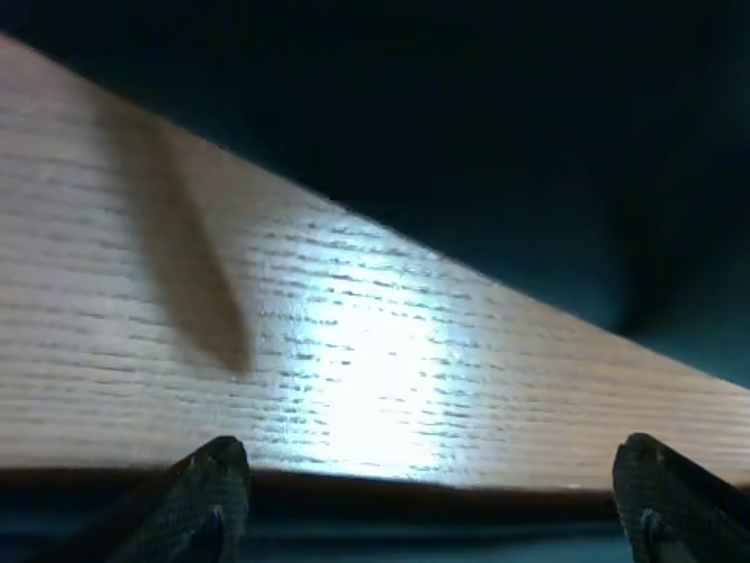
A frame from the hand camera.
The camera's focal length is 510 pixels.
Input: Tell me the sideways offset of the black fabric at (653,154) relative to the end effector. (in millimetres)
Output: Right by 43 millimetres
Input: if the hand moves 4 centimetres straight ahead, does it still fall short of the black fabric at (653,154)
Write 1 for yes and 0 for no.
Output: 0
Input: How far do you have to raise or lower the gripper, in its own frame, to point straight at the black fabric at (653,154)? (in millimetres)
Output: Up by 52 millimetres
